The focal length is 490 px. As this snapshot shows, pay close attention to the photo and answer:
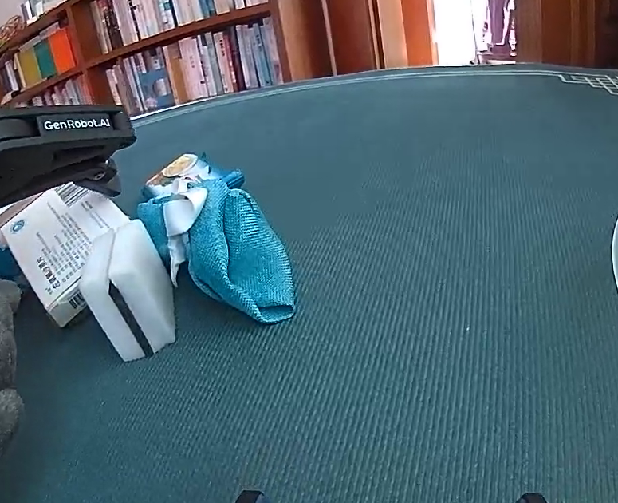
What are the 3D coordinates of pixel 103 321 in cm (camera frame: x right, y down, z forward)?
(-9.1, 2.6, 20.3)

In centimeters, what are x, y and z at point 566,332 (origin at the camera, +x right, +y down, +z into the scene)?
(9.7, 2.8, 16.6)

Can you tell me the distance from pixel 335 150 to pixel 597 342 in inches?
9.50

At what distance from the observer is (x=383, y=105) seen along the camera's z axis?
0.426 meters

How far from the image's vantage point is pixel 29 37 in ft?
5.499

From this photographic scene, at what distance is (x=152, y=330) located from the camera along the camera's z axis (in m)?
0.210

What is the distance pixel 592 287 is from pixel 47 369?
0.872 ft

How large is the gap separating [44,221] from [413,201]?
0.693 ft

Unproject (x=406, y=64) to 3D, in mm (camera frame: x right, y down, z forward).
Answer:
(295, -639, 1545)

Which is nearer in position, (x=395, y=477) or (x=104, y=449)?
(x=395, y=477)

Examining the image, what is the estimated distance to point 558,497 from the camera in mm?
113

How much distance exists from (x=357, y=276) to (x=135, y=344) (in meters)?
0.106

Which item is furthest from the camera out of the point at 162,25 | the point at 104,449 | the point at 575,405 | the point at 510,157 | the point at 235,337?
the point at 162,25

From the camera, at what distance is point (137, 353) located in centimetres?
21.3

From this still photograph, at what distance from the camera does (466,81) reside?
45.6 centimetres

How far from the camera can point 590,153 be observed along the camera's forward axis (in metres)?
0.289

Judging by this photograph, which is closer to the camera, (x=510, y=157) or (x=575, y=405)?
(x=575, y=405)

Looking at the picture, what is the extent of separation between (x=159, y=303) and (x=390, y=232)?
0.387 feet

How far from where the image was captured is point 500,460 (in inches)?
5.10

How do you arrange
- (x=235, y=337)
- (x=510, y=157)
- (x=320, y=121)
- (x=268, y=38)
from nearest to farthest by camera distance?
(x=235, y=337) → (x=510, y=157) → (x=320, y=121) → (x=268, y=38)

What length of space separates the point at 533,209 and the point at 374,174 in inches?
4.14

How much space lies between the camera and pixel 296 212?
28.9 cm
